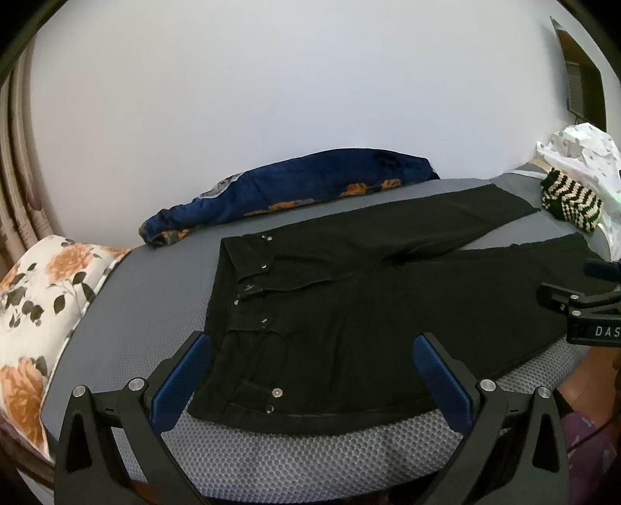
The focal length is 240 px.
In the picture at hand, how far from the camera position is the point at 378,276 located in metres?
0.313

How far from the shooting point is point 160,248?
54.7 centimetres

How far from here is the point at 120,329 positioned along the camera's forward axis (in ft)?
1.006

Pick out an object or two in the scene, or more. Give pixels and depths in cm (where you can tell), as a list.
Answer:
- grey bed (311, 447): 15.5 cm
- floral pillow (35, 311)

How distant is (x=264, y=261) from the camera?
0.379 m

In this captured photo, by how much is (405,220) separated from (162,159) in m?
0.669

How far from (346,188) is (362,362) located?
444mm

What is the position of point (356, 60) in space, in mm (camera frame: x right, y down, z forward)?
(121, -547, 468)

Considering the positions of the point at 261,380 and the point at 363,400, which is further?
the point at 261,380

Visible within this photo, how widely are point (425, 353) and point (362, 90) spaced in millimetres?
670

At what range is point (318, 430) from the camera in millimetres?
165

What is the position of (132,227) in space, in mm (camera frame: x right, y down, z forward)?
(-618, -115, 636)

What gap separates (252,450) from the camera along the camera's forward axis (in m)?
0.155

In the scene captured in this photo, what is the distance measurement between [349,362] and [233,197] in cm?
46.3

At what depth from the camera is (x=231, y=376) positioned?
0.217 meters

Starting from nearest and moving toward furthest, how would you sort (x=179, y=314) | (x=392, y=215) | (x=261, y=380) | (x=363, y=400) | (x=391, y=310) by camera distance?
(x=363, y=400)
(x=261, y=380)
(x=391, y=310)
(x=179, y=314)
(x=392, y=215)

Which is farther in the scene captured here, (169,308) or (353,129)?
(353,129)

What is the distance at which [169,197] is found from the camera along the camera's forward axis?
61.3 cm
